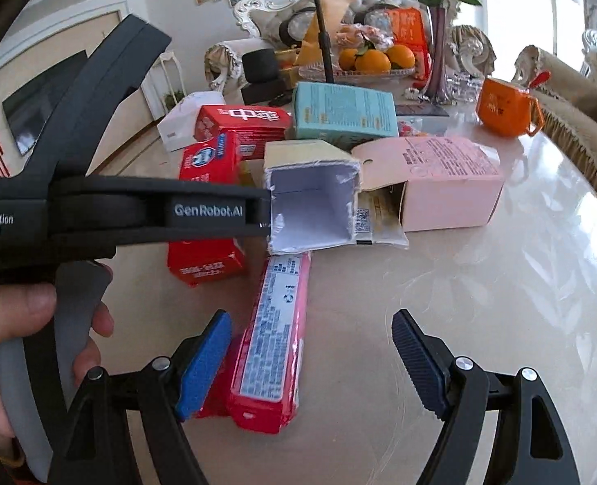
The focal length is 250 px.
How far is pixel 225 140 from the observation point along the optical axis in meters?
0.171

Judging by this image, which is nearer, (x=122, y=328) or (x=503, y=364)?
(x=503, y=364)

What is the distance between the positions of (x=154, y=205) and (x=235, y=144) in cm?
11.9

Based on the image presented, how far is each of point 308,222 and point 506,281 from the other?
135mm

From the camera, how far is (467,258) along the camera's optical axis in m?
0.140

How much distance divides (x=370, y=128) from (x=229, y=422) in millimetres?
220

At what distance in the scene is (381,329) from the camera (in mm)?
123

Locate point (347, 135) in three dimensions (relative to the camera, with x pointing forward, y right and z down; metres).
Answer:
(0.182, 0.038, -0.084)

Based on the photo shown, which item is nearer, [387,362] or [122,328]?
[387,362]

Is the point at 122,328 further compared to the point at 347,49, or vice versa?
the point at 347,49

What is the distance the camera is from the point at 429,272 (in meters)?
0.140

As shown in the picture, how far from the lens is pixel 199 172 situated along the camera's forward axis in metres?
0.159

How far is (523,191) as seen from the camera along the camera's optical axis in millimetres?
172

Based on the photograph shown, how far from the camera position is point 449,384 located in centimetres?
6.1

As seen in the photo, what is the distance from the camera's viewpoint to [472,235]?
0.151 meters

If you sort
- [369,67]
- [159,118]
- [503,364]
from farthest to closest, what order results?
[159,118] > [369,67] > [503,364]

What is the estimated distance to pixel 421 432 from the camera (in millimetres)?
81

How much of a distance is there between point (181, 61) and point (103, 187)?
362.4 cm

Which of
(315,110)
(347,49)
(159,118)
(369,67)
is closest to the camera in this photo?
(315,110)

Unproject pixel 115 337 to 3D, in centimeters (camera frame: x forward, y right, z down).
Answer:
(14.6, -14.4, 7.2)

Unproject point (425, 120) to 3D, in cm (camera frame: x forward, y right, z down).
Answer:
(22.3, 13.5, -13.4)

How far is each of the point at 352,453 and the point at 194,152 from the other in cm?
21.6

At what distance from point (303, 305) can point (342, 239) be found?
41 millimetres
